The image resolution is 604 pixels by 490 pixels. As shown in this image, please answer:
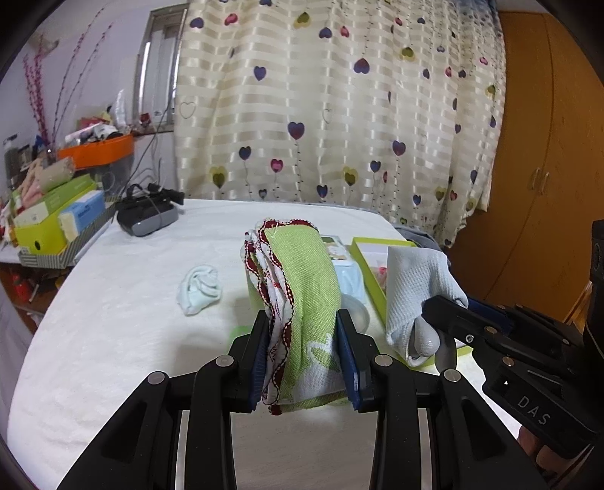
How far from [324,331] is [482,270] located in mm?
1148

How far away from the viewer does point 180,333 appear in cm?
25.6

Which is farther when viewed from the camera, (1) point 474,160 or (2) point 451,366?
(1) point 474,160

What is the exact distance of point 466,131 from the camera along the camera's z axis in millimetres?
724

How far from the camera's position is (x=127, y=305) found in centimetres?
26.6

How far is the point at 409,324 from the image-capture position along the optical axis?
5.14 inches

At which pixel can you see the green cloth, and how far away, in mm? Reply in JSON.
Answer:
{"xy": [302, 287], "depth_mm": 118}

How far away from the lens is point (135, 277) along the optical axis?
0.316 m

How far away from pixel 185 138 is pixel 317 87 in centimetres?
42.9

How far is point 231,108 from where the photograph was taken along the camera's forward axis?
1.904 feet

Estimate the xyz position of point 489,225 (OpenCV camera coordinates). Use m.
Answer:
(0.882, -0.145, 0.821)

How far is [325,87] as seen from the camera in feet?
1.899

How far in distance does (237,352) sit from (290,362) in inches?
1.07

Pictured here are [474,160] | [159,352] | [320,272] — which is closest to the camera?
[320,272]

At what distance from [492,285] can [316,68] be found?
1.139 metres

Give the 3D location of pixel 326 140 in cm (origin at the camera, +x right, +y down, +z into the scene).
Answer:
(8.2, -38.3, 69.8)

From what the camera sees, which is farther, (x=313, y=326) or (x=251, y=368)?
(x=313, y=326)

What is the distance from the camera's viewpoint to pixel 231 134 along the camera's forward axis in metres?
0.623
